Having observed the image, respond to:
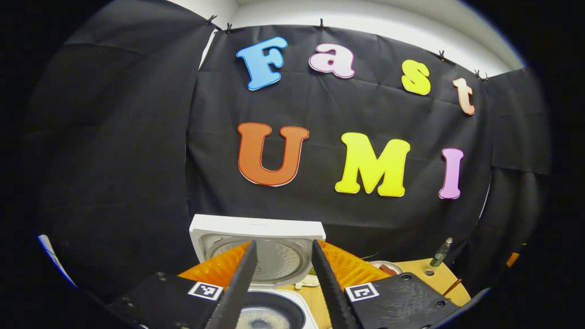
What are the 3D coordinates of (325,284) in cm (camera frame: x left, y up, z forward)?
(-2.2, -8.9, 9.1)

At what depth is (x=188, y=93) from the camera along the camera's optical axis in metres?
0.70

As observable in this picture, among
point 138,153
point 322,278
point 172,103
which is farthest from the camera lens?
point 172,103

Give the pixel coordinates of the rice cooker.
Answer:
[270,319]

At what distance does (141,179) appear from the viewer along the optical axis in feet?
1.74

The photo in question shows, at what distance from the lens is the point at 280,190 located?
30.18 inches

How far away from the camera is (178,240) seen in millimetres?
692

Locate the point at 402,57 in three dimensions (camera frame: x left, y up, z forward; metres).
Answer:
(-0.595, 0.654, 0.656)

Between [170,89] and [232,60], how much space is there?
1.190ft

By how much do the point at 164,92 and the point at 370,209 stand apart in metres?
1.08

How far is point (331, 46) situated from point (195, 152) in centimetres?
89.6

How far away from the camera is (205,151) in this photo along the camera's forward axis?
766 millimetres

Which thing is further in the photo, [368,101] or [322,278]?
[368,101]

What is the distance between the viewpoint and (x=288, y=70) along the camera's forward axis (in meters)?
0.75

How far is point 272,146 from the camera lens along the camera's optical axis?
30.25 inches

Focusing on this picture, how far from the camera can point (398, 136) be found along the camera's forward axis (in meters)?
0.70

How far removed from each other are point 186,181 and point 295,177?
0.54m

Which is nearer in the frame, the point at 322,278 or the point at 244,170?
the point at 322,278
